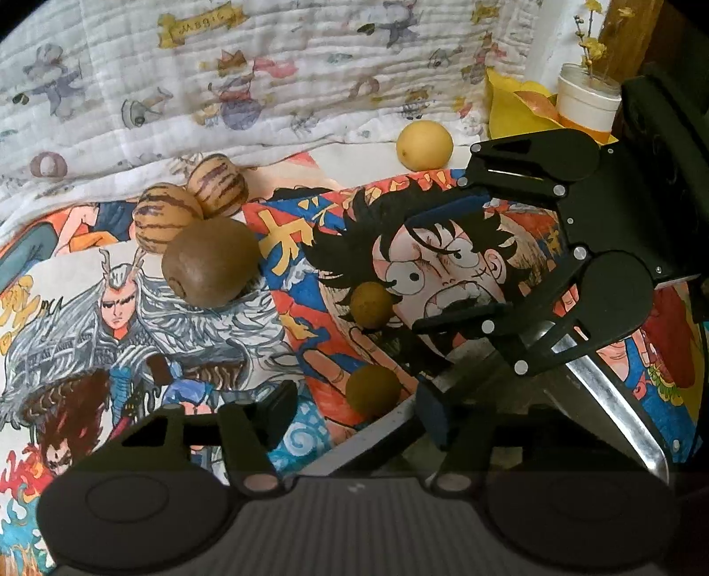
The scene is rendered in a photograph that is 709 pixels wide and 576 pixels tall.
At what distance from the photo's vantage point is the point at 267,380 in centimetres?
17.7

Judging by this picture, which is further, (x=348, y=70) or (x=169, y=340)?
(x=348, y=70)

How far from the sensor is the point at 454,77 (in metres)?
0.318

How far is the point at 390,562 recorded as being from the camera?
3.7 cm

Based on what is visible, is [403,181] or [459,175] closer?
[403,181]

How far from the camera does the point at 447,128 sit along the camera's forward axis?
37.3 cm

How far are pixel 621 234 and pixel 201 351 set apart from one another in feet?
0.793

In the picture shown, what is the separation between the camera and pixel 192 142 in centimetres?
23.2

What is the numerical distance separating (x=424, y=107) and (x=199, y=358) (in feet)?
1.221

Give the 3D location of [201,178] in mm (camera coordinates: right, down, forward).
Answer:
(-114, -94, 207)

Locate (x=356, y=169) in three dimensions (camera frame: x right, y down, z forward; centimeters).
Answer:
(-0.1, -13.7, 30.6)

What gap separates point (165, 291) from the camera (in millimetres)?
197

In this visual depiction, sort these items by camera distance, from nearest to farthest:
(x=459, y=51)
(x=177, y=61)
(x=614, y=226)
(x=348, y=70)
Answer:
(x=614, y=226)
(x=177, y=61)
(x=348, y=70)
(x=459, y=51)

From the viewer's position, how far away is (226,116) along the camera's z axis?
0.235m

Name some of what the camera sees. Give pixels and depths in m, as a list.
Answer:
- white blanket [266, 67]: 0.216 m
- yellow fruit [424, 145]: 0.287 m
- printed cloth [133, 319]: 0.181 m
- metal tray [612, 399]: 0.185 m
- large kiwi-like fruit [211, 268]: 0.173 m

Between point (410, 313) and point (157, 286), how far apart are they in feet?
0.579

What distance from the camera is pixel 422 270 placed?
9.30 inches

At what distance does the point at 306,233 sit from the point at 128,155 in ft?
0.579
